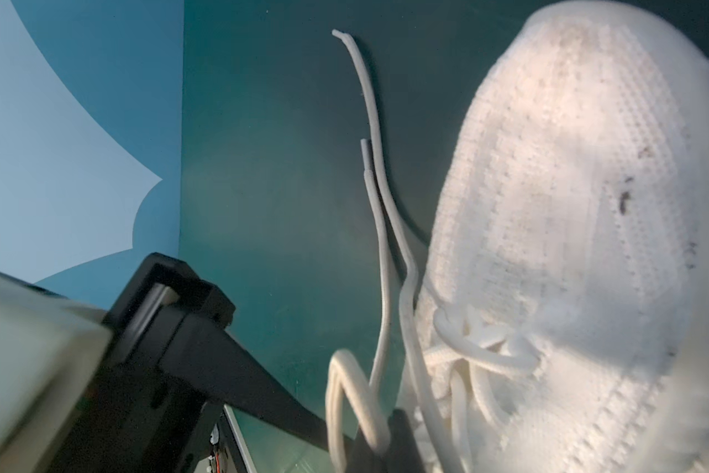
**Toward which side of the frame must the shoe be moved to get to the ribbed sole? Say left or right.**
right

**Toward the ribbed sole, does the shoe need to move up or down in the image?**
down

